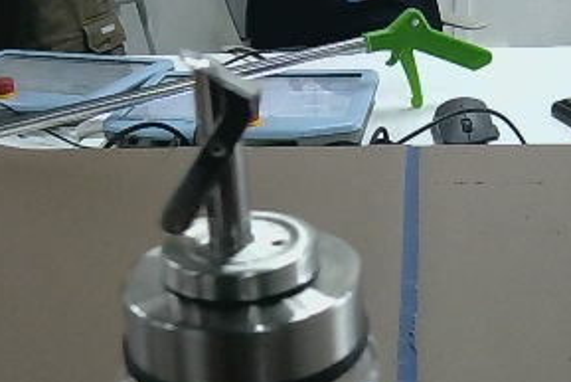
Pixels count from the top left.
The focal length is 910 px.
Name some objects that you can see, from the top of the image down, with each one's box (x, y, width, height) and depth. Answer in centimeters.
- blue tablet device: [105, 71, 272, 75], 105.3 cm
- black computer mouse: [431, 97, 67, 47], 100.6 cm

